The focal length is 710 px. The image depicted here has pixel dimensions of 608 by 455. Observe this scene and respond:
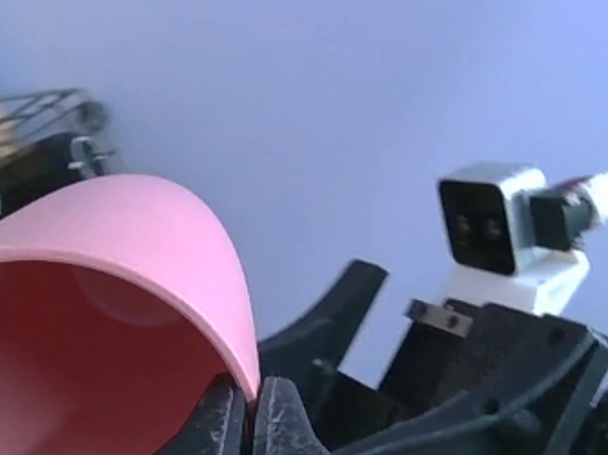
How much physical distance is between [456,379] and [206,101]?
56.9cm

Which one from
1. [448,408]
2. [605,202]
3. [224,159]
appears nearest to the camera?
[448,408]

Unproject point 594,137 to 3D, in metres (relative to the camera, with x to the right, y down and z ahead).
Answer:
(0.279, -0.085, 0.706)

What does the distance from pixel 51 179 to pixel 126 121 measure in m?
0.183

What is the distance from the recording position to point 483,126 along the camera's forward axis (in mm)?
726

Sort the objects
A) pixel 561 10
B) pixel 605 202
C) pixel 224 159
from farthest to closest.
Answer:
pixel 224 159
pixel 561 10
pixel 605 202

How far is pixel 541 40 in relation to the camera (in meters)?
0.695

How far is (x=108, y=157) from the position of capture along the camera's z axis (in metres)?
0.808

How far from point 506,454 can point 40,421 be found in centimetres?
14.4

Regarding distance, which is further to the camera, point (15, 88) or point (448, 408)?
point (15, 88)

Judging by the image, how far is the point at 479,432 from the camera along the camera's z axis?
21.9 centimetres

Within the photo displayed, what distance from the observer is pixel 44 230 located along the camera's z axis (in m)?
0.128

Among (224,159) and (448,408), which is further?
(224,159)

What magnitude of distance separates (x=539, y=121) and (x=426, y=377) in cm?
48.0

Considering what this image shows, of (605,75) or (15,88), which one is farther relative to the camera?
(15,88)

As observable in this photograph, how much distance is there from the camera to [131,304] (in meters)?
0.202

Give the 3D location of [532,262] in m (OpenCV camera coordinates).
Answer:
(0.092, 0.015, 0.290)

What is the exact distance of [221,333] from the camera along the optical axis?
12.7 cm

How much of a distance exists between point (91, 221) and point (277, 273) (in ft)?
2.193

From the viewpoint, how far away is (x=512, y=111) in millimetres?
717

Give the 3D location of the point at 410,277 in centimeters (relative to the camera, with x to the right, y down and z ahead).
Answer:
(11.5, 5.5, 77.7)

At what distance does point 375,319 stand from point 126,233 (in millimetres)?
676

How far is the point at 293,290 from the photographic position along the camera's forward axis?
0.805 metres
